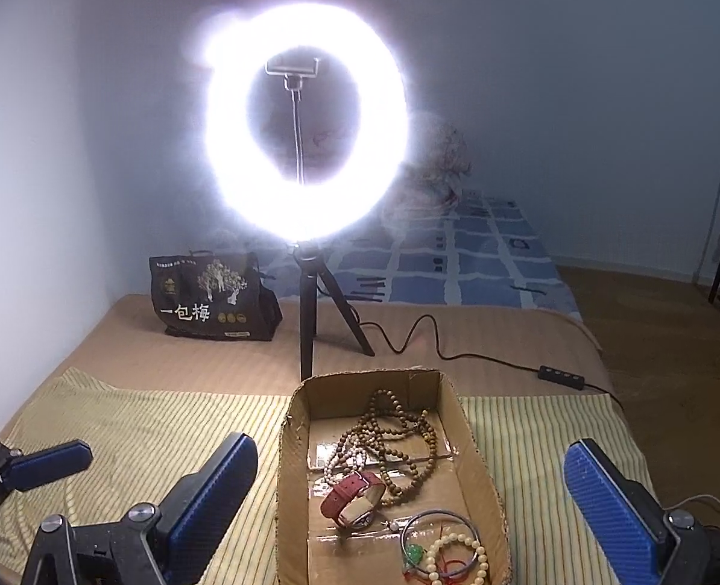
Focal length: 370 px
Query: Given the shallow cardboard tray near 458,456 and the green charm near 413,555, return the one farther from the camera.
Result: the shallow cardboard tray
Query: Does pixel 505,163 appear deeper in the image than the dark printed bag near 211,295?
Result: yep
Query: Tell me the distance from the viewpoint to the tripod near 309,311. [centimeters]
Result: 48.9 cm
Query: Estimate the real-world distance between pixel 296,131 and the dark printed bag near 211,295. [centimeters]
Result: 32.6 cm
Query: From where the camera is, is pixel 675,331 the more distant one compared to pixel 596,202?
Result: nope
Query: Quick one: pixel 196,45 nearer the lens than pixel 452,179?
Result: yep
